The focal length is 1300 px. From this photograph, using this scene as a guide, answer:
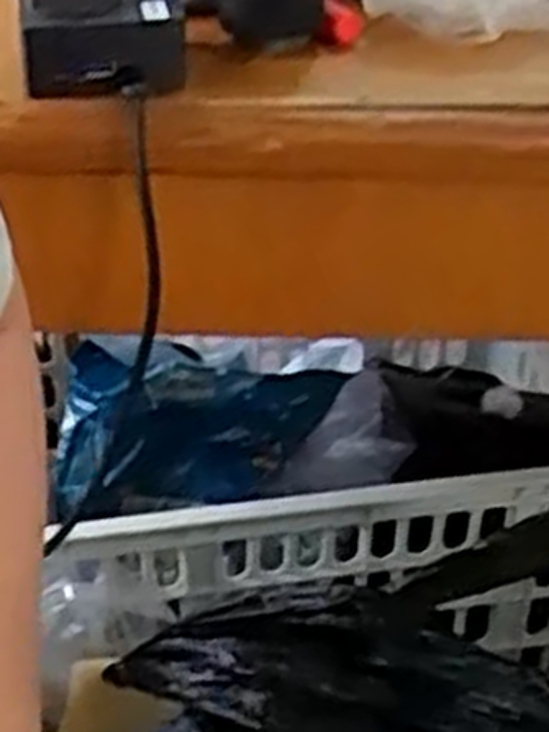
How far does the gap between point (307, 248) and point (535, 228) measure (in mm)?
102

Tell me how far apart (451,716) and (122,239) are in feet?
0.954

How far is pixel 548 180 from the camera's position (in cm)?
59.4

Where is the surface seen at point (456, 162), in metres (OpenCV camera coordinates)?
(0.078, -0.088, 0.583)

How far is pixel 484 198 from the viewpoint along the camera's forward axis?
0.601 m

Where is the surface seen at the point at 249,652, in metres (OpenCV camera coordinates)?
(-0.013, 0.155, 0.696)

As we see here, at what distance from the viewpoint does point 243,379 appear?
0.878 m

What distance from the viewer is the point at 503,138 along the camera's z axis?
57.9 cm

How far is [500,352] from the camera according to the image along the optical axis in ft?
3.774

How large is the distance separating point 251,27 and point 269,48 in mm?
14

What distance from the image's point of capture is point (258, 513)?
83.2 cm

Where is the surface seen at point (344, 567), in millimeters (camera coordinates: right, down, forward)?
(47, 137, 881)

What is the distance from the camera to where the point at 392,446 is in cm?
94.0

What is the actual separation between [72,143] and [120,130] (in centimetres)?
2.7

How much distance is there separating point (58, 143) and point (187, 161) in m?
0.058

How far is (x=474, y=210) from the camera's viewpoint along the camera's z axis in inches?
23.84

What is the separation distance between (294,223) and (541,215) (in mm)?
110

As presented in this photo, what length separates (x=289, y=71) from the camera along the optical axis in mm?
590
